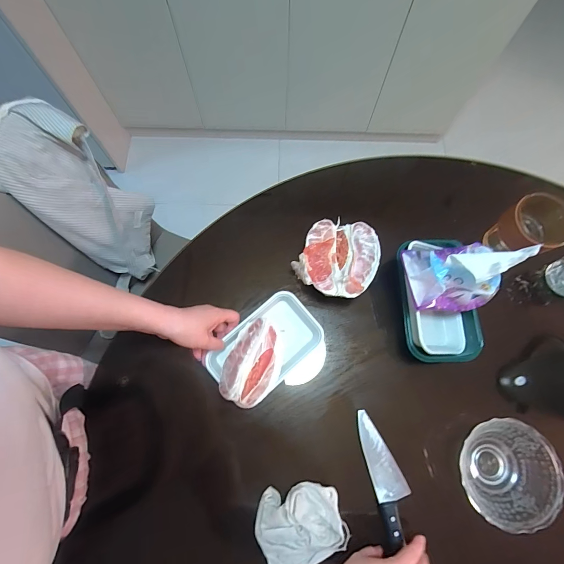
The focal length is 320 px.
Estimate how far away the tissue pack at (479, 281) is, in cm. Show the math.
Opposite edges: (402, 252), (532, 257)
True size ≈ 17.8 cm
Size in pixels = √((532 - 402)² + (257 - 252)²) = 130 px
Depth = focal length × true size / size in pixels = 320 × 17.8 / 130 = 43.8 cm
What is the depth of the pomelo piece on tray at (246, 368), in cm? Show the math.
Opposite edges: (267, 319), (226, 399)
True size ≈ 13.5 cm
Size in pixels = √((267 - 226)² + (399 - 319)²) = 90 px
Depth = focal length × true size / size in pixels = 320 × 13.5 / 90 = 48.0 cm
